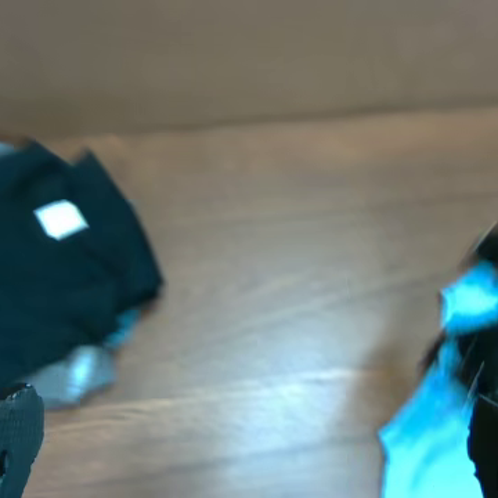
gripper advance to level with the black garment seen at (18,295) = 27.2 centimetres
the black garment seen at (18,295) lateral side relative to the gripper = left
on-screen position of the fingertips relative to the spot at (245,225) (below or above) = below
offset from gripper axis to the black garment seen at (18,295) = left: 21.6 centimetres, down: 14.1 centimetres
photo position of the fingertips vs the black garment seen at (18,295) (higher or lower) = lower
